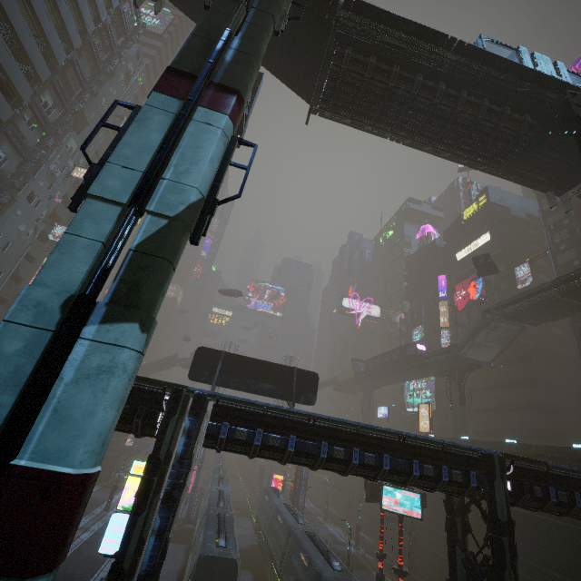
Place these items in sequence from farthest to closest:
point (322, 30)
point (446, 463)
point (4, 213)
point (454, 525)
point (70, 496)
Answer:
point (4, 213) > point (322, 30) > point (454, 525) > point (446, 463) > point (70, 496)

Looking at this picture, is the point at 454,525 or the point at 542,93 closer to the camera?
the point at 454,525

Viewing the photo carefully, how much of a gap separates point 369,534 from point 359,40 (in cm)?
5632

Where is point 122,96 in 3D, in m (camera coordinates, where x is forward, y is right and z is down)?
(44.00, -25.51, -29.36)

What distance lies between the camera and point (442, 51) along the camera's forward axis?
14.7 meters

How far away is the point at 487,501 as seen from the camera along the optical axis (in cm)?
1236

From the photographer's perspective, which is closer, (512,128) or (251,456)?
(251,456)

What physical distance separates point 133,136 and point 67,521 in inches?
279

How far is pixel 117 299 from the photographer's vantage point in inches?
201

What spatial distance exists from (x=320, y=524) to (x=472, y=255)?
50842 mm

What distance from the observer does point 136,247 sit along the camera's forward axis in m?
5.55

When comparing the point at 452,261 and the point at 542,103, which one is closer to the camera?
the point at 542,103

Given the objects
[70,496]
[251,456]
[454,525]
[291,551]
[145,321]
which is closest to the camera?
[70,496]

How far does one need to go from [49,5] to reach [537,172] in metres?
42.7

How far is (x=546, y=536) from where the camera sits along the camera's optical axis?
69.8ft

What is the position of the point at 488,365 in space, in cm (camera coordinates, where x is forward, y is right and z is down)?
(3597, 2456, 927)

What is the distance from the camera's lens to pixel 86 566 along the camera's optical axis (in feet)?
70.2

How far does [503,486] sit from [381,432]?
522cm

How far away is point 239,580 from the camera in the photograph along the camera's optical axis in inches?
1019

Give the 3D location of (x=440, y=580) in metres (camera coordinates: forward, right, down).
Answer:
(28.97, 14.98, 28.92)

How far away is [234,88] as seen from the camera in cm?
787

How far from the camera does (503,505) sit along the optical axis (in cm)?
1223

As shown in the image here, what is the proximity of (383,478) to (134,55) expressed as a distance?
61902mm
